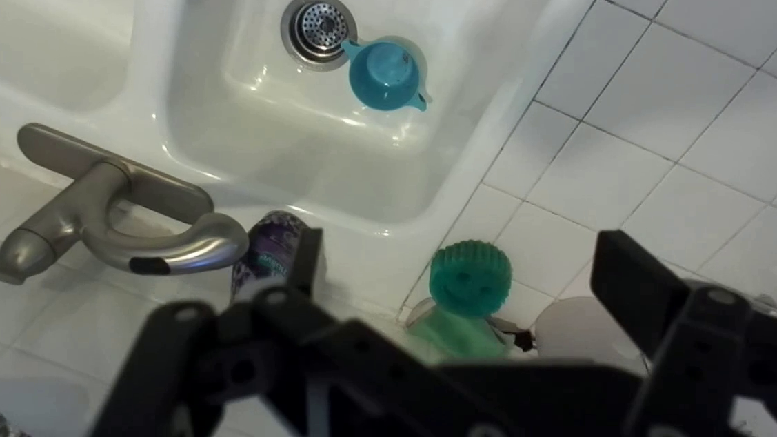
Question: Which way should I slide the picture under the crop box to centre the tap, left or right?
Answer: right

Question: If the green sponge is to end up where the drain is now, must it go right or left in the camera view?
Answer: left

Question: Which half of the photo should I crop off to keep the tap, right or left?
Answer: right

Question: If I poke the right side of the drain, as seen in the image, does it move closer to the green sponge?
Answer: no

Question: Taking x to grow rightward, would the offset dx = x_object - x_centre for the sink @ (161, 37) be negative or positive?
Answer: negative

